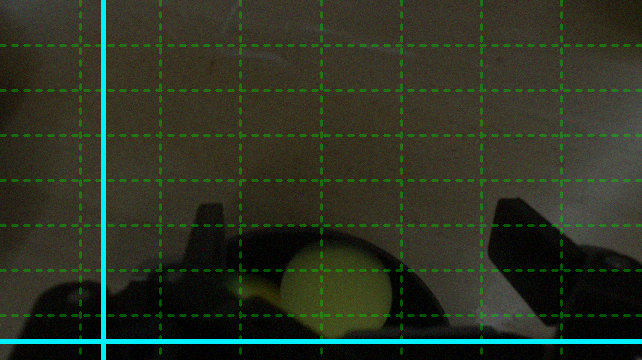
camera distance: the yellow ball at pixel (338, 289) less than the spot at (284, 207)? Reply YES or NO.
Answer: YES
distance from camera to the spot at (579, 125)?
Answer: approximately 29.1 centimeters
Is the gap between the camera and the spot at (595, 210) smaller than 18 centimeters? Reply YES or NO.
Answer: NO
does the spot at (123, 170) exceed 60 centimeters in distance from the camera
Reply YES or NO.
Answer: NO
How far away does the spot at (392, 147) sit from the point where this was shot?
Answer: approximately 29.5 centimeters
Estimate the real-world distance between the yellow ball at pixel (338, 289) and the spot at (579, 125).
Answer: approximately 17.1 centimeters
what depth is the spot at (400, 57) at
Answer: approximately 29.1 centimeters
